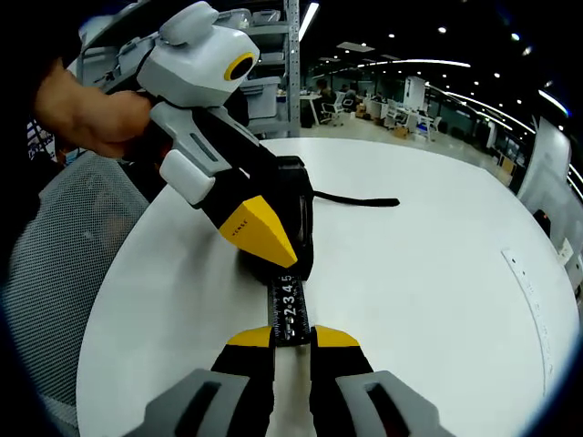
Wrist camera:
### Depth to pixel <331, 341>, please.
8.5 cm.

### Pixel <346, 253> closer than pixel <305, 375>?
No.

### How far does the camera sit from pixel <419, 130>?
342.1 cm.

